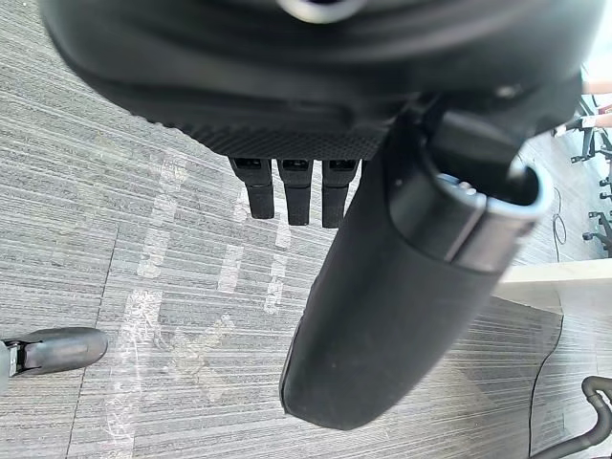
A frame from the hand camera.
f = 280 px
Out of the spot at (472, 393) and the spot at (103, 281), which is closer in? Reply in plain English.
That would be the spot at (103, 281).
Let me know the depth of the spot at (152, 239). I need it in cm. Reply in plain English.
Roughly 57.6 cm from the viewpoint.
Camera distance of the spot at (52, 101), in cm? Reply in plain English.
Close to 50.5 cm.
What distance separates the spot at (453, 270) from the camera, in cm? Reply in plain English.
That's 4.6 cm.
What's the distance to the spot at (65, 345) from the camera position, in cm? Reply in plain English.
46.4 cm from the camera.
What depth would a depth sensor at the camera report for the spot at (57, 391), in cm? Reply in plain English.
It's about 47.1 cm away.
